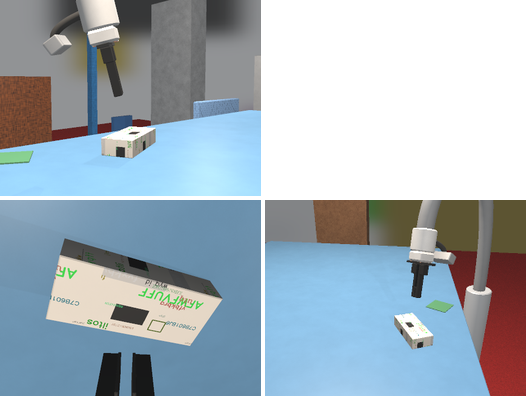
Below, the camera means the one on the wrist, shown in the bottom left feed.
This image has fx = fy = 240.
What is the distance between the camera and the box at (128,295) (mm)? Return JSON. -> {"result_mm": 177}
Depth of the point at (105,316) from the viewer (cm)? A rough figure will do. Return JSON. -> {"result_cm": 19}
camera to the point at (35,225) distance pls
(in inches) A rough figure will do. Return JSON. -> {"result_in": 7}
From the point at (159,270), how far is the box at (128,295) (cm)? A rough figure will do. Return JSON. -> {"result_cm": 4}
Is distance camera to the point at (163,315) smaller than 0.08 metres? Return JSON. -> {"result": false}
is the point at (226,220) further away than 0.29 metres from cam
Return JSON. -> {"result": false}
